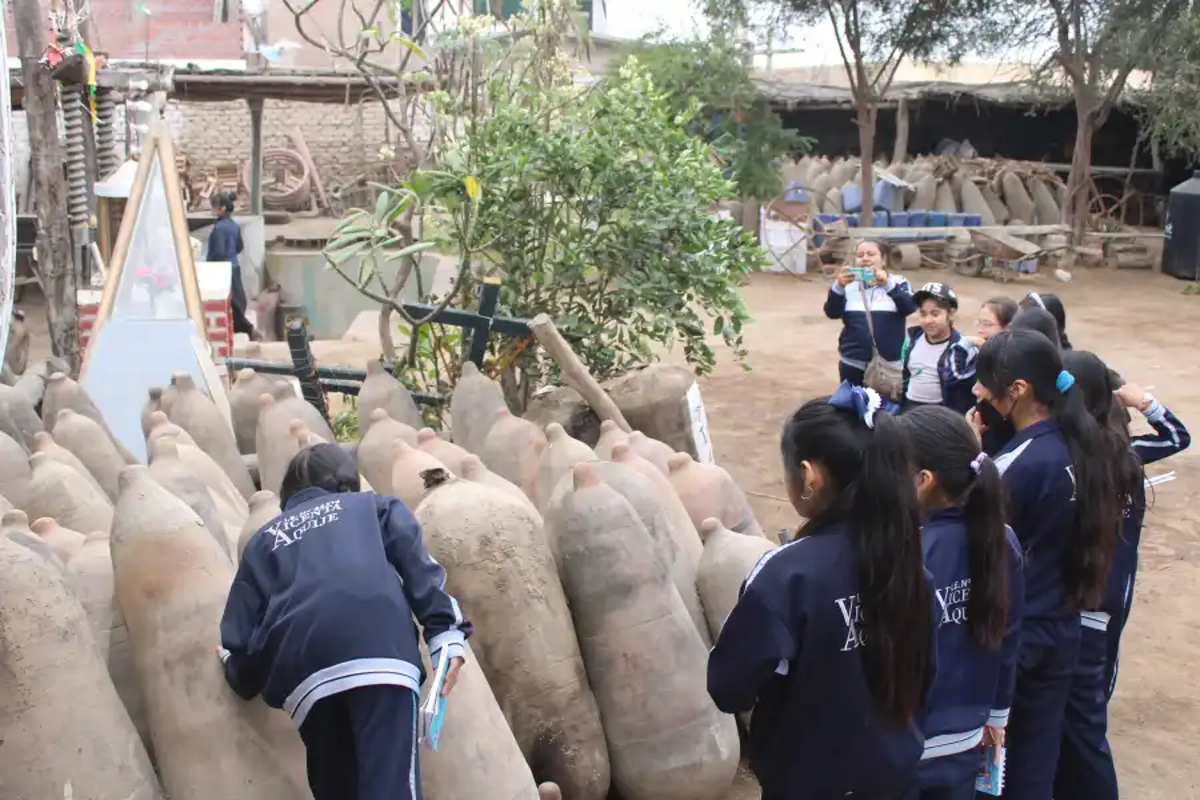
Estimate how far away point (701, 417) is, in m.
5.559
